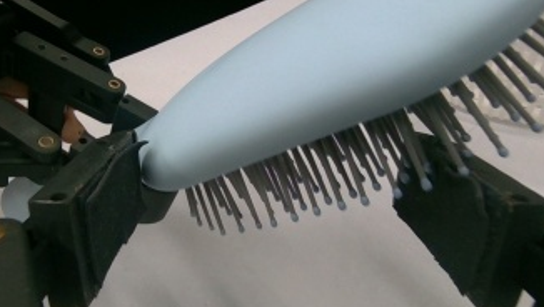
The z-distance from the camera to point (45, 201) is 6.1 cm.
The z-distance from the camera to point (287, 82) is 8.2 cm.
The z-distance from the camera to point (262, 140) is 8.7 cm.
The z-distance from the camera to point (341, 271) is 18.0 cm.
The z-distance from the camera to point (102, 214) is 7.0 cm.
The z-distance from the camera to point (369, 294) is 16.9 cm.
